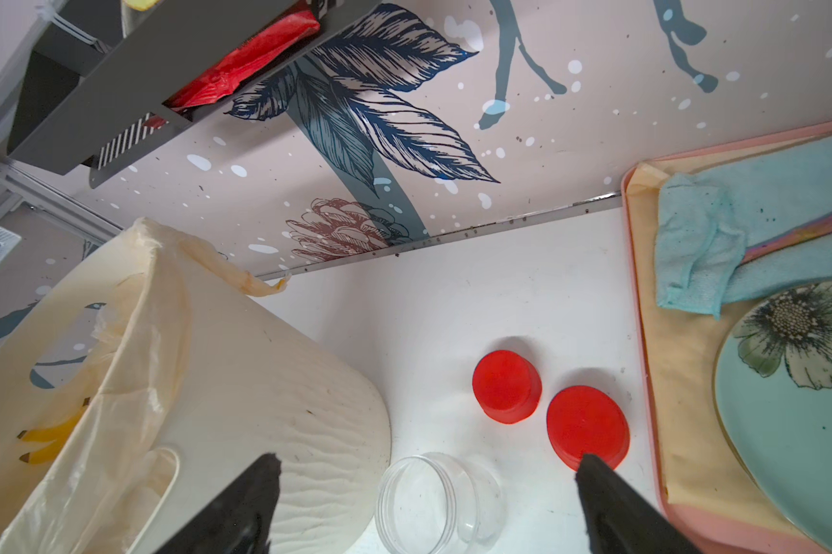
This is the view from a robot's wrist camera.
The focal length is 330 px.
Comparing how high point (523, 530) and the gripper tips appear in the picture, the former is lower.
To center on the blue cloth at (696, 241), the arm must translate right.
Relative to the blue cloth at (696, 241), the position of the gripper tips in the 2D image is lower.
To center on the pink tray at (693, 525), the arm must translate right.
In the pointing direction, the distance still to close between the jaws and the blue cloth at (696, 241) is 25.4 centimeters.
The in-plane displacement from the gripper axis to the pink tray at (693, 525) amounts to 20.6 centimeters right and 17.9 centimeters down.
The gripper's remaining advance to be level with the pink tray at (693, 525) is 8.6 centimeters.
